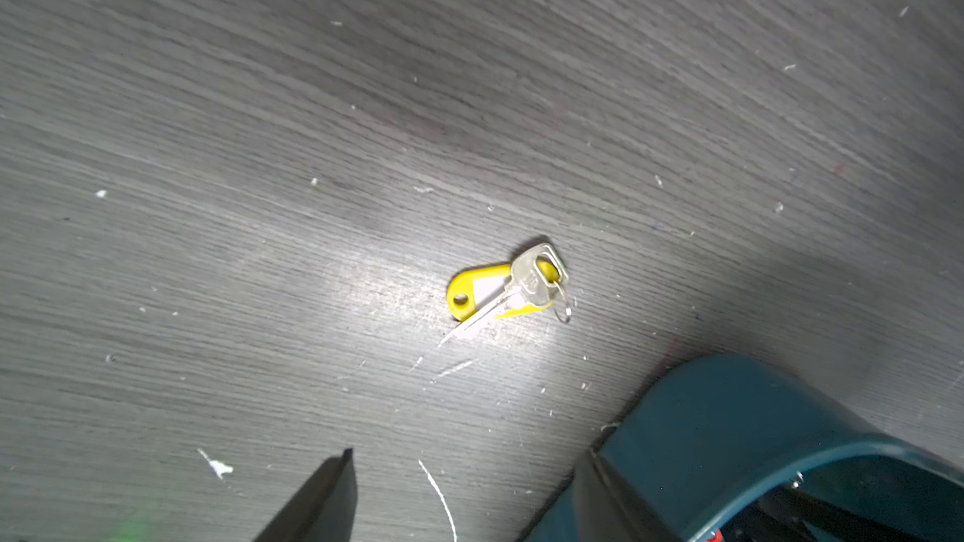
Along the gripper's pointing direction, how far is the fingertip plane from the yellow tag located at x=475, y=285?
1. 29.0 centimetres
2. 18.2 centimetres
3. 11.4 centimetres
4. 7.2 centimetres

4

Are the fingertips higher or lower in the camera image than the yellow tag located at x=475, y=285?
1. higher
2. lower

2

